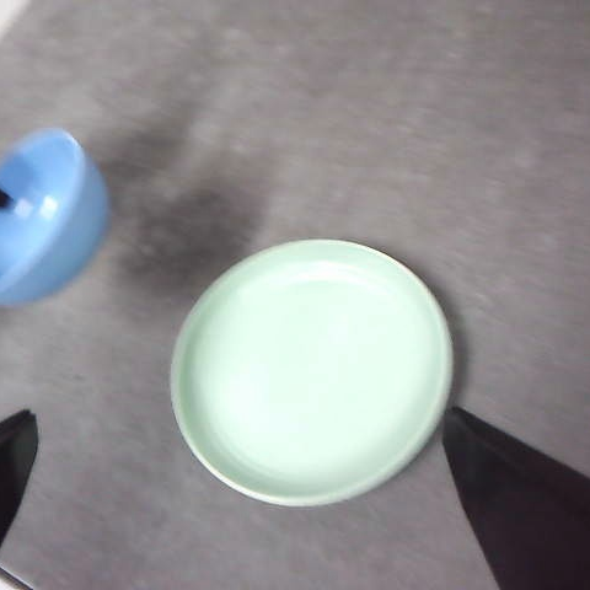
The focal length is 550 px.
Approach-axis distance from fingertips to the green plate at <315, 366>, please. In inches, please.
10 inches more.

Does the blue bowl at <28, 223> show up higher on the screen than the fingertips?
Yes.

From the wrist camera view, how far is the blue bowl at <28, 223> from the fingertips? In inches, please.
It's 15 inches.

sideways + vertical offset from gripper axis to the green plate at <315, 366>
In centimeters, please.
It's 6 centimeters to the right and 13 centimeters down in the gripper's frame.

